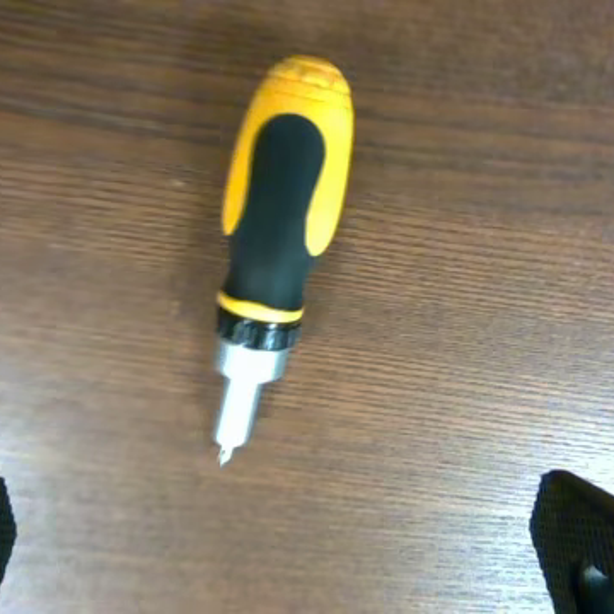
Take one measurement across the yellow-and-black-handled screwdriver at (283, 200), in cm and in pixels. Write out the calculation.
Actual size ≈ 11.4 cm
Opposite edges: (233, 452), (312, 58)
Size in pixels = √((312 - 233)² + (452 - 58)²) = 402 px
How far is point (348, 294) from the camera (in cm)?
17.1
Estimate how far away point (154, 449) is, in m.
0.182
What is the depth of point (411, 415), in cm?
17.9
